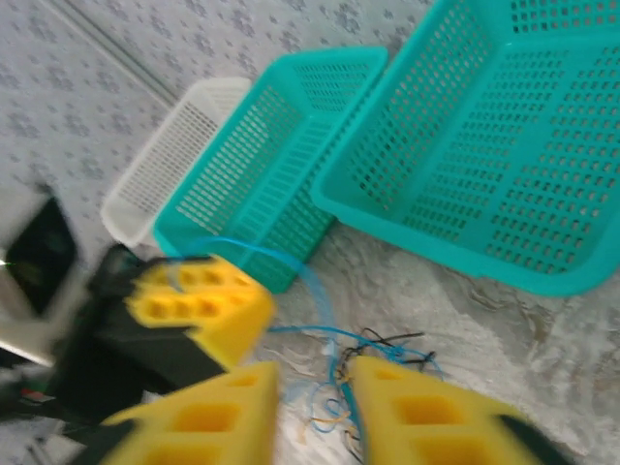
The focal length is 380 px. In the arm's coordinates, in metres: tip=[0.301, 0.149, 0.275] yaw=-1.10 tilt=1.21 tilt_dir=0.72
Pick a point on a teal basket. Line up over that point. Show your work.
Teal basket: at (477, 160)
Going straight down, the gripper lands: below the image
Error right in the image ≈ 0.053 m
Error up in the image ≈ 0.288 m
Image right, in the arm's axes = (cos(yaw), sin(yaw)) = (cos(-1.10), sin(-1.10)) = (0.454, -0.891)
Image up, in the arm's axes = (-sin(yaw), cos(yaw)) = (0.891, 0.454)
Move = error right · image right + error up · image up = 0.053 · (0.454, -0.891) + 0.288 · (0.891, 0.454) = (0.281, 0.084) m
New position = tip + move = (0.301, 0.149) + (0.281, 0.084) = (0.582, 0.233) m
Length of the move = √(0.281² + 0.084²) = 0.293 m
Lined up before the move (within 0.02 m)? 0.293 ≥ 0.02, so no
